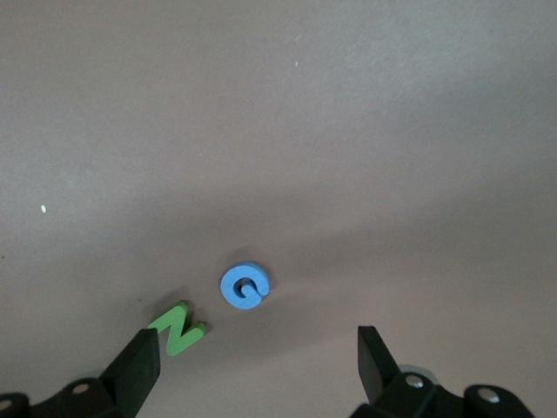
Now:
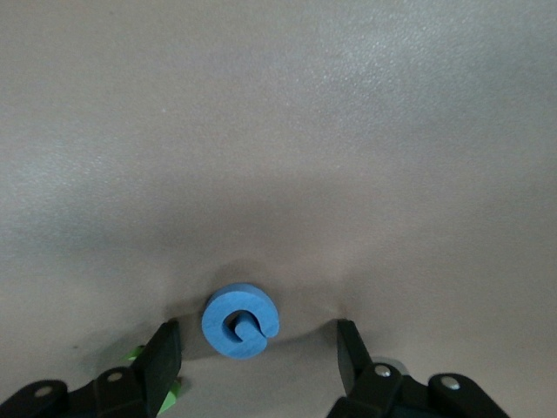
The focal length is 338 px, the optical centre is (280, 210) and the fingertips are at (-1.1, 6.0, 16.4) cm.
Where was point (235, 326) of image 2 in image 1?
[241, 288]
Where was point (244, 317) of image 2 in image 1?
[247, 282]
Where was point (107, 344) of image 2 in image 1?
[159, 299]
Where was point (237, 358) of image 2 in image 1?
[242, 308]
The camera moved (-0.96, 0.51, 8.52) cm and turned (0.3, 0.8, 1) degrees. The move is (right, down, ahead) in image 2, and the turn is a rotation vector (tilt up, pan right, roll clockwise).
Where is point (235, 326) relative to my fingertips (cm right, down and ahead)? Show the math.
In image 1: (241, 288)
Lens distortion: small
Corrected for the turn = (241, 288) rotated by (-0.3, -0.8, -1) degrees = (238, 291)
Disparity in y = 291 - 326 = -35 px
Pixels from centre = 291 - 210 = 81 px
Depth = (focal length × move down - pixels from centre × move ahead) / disparity = (338 × 0.51 - 81 × 8.52) / (-35) = (172.38 - 690.12) / (-35) = -517.74 / (-35) = 14.8 cm
Right of the camera = (x - centre x) × depth / focal length = (235 - 280) × 14.8 / 338 = -2.0 cm
Down from the camera = (y - centre y) × depth / focal length = (326 - 210) × 14.8 / 338 = 5.1 cm
Offset = (right, down, depth) - fingertips = (-2.0, 5.1, 14.8) - (-1.1, 6.0, 16.4) = (-0.9, -0.9, -1.6) cm
Is that point where the fingertips would close? maybe
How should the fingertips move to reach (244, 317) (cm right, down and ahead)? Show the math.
In image 1: (247, 282)
Lens distortion: small
Corrected for the turn = (247, 282) rotated by (-0.3, -0.8, -1) degrees = (243, 285)
Disparity in y = 285 - 317 = -32 px
Pixels from centre = 285 - 210 = 75 px
Depth = (focal length × move down - pixels from centre × move ahead) / disparity = (338 × 0.51 - 75 × 8.52) / (-32) = (172.38 - 639) / (-32) = -466.62 / (-32) = 14.6 cm
Right of the camera = (x - centre x) × depth / focal length = (244 - 280) × 14.6 / 338 = -1.6 cm
Down from the camera = (y - centre y) × depth / focal length = (317 - 210) × 14.6 / 338 = 4.6 cm
Offset = (right, down, depth) - fingertips = (-1.6, 4.6, 14.6) - (-1.1, 6.0, 16.4) = (-0.5, -1.4, -1.8) cm
Is that point where the fingertips would close? maybe
